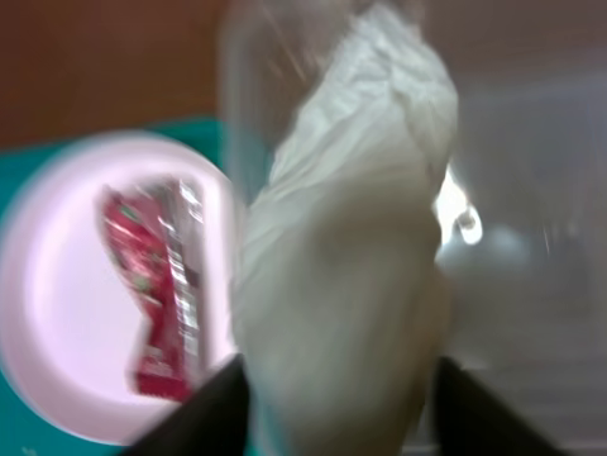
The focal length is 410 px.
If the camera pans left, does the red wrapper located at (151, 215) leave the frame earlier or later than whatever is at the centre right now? Later
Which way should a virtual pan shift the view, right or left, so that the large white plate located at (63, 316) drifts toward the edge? Right
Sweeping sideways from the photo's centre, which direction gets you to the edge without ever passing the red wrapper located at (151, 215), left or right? Right
